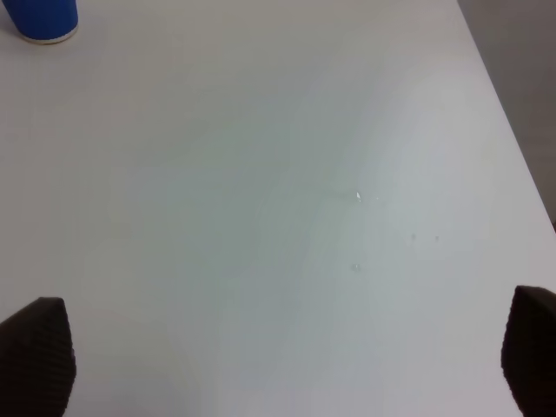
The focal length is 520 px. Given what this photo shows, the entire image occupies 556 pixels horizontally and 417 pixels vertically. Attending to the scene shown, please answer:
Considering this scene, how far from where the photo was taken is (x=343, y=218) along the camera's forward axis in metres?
0.405

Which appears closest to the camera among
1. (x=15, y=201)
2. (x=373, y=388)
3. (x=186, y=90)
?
(x=373, y=388)

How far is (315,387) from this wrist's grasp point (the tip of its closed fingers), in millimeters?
220

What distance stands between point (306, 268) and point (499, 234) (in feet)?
0.503

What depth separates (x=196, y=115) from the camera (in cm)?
46.4

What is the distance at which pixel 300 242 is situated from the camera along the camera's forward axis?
38.9 cm

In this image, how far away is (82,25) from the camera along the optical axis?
1.741 feet

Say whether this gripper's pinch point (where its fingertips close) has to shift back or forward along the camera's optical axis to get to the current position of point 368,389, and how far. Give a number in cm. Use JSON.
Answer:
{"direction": "forward", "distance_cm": 20.6}

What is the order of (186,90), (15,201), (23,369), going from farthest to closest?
1. (186,90)
2. (15,201)
3. (23,369)

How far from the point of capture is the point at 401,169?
439 millimetres

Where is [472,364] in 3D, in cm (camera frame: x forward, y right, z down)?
(34.0, 12.6, 9.8)

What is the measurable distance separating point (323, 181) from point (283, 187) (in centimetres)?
3.4

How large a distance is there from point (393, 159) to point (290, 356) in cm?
19.8

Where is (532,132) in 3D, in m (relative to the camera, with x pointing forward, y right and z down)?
(0.875, 0.426, -0.131)

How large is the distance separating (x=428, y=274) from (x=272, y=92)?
22.3 cm

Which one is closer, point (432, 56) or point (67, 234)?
point (67, 234)

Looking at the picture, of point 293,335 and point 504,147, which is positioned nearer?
point 293,335

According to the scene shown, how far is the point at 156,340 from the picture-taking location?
1.104ft

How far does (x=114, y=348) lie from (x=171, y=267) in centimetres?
6.7

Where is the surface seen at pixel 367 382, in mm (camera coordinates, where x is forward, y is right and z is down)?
(328, 57, 106)

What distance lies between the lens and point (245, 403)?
0.316 m

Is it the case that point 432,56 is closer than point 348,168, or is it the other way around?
point 348,168

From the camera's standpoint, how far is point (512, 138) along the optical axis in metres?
0.469

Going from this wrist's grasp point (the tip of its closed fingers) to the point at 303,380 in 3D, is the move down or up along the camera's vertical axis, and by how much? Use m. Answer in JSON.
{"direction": "down", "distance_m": 0.074}

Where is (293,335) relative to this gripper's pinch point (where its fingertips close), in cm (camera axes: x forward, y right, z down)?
(22.4, 0.7, 5.1)

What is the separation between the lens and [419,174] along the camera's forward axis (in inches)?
17.20

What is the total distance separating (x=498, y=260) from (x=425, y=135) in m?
0.132
